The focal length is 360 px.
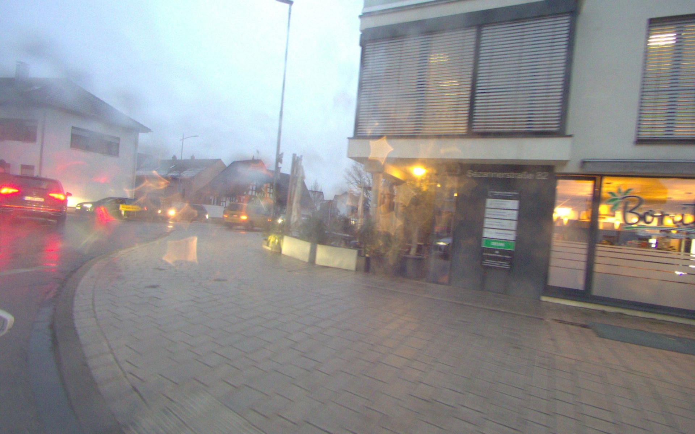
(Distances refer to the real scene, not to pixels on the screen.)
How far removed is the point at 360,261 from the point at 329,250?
3.13 ft

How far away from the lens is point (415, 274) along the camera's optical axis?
9.52 metres

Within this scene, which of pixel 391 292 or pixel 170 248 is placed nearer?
pixel 391 292

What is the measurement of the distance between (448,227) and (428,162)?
2.69 meters

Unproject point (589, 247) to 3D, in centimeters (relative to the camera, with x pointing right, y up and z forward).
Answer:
(520, -42, 771)

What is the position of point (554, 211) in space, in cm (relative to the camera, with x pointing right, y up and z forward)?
(459, 34, 801)

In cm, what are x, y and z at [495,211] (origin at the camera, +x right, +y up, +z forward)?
(340, 34, 831)

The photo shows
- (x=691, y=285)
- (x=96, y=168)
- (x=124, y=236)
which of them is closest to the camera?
(x=691, y=285)

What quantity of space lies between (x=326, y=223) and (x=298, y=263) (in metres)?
1.41

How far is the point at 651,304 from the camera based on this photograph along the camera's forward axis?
7.21m

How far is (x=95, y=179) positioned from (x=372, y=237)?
101ft

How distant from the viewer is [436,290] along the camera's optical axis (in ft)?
25.9

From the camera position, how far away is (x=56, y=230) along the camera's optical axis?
11.9 meters

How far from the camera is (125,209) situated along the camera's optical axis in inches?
880

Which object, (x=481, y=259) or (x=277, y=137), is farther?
(x=277, y=137)

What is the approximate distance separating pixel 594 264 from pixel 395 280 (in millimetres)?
4334

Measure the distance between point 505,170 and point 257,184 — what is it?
45.3m

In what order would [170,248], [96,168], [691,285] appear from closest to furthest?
[691,285], [170,248], [96,168]

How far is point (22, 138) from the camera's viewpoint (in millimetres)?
27677

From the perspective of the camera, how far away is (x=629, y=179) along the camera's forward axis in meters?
7.78

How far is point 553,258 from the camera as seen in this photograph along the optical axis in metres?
7.99

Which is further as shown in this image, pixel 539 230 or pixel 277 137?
pixel 277 137

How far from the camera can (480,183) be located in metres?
8.47
